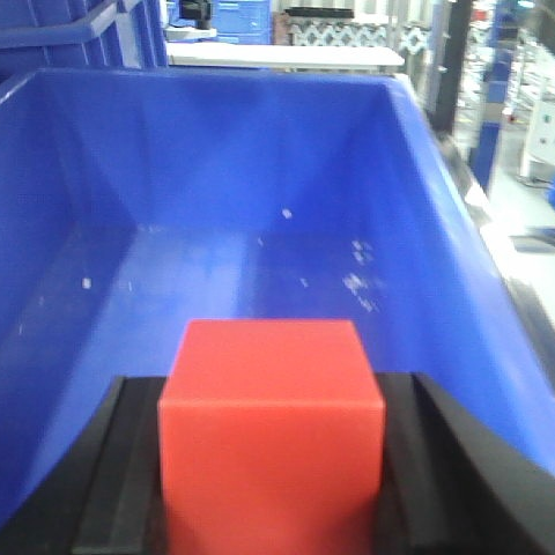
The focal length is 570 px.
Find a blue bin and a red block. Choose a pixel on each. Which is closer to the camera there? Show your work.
Blue bin: pixel (75, 222), depth ≈ 55.3 cm
Red block: pixel (273, 405), depth ≈ 8.1 cm
Comparison: 8.1 < 55.3
Closer to the camera: red block
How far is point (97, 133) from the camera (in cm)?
55.9
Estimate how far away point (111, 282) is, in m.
0.536
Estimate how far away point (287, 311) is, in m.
0.503
